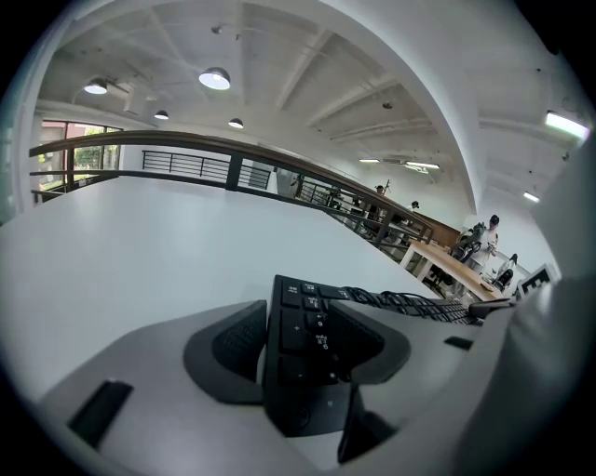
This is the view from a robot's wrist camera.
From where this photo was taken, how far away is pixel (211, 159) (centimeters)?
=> The depth is 430.8 cm.
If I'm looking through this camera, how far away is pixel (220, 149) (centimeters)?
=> That's 58.6 cm.
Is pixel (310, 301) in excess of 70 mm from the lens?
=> yep
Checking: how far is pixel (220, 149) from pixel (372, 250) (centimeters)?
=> 80.7 cm or so.
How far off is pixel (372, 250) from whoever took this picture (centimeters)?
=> Roughly 40.8 cm from the viewpoint.
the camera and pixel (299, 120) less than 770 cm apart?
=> yep
